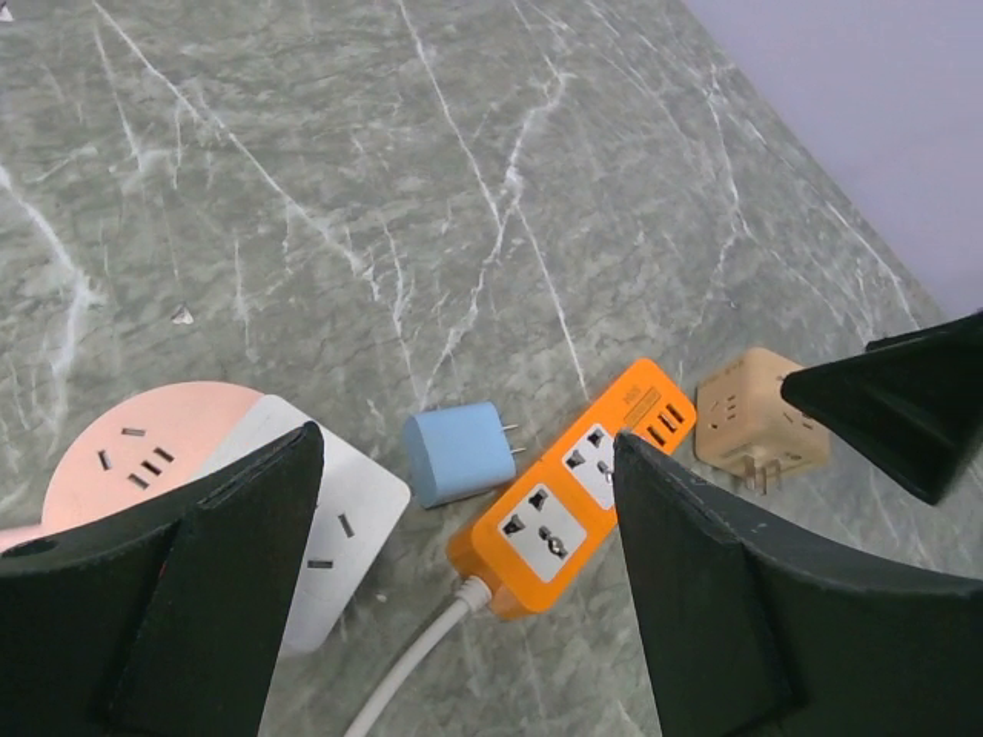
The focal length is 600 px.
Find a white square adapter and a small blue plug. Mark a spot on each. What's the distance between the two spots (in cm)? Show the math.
White square adapter: at (330, 515), depth ~ 18.4 cm
Small blue plug: at (458, 455), depth ~ 27.7 cm
Gap across the image ~ 3.5 cm
Depth gap = 27.7 - 18.4 = 9.3 cm
Straight-line distance = sqrt(gap across the image**2 + depth gap**2) = sqrt(3.5**2 + 9.3**2) = 9.9 cm
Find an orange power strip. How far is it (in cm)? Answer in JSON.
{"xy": [592, 484], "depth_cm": 29.5}
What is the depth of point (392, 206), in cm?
36.0
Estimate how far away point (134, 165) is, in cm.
30.5
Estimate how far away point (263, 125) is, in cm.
34.8
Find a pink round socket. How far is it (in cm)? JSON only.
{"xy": [146, 453], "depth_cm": 22.5}
